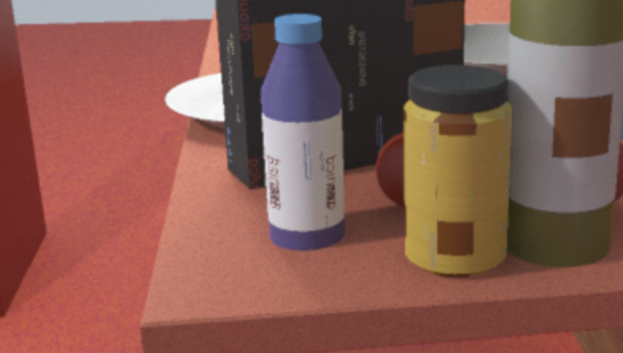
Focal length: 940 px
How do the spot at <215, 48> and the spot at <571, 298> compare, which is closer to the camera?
The spot at <571, 298>.
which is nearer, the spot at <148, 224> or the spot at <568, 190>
The spot at <568, 190>.
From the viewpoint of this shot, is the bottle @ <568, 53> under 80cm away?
Yes.
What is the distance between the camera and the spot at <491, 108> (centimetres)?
56.7cm.
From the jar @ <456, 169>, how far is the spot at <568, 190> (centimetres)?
7.9cm.
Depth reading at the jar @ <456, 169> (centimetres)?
57.3cm.
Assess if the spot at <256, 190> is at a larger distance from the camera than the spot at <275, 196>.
Yes.
